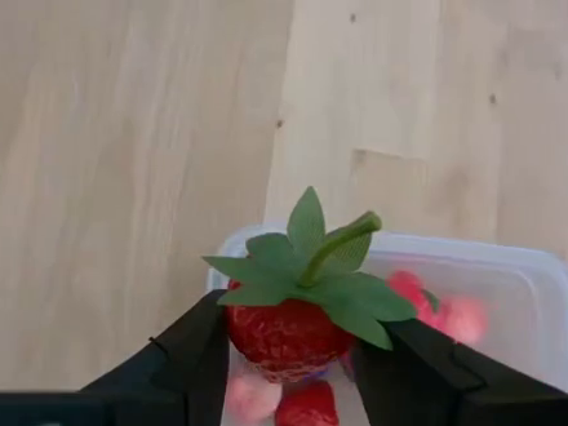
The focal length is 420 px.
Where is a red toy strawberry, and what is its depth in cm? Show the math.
Pixel: (304, 304)
Edges: (227, 314), (362, 263)
Size in pixels = sqrt((362 - 227)^2 + (314 - 263)^2) = 144 px
Real size ≈ 3.1 cm
Distance = focal length * real size / size in pixels = 420 * 3.1 / 144 = 9.0 cm
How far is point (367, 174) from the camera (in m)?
0.245
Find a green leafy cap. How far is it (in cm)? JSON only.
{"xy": [304, 262], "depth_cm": 8.8}
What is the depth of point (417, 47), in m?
0.261
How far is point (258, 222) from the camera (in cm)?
23.4
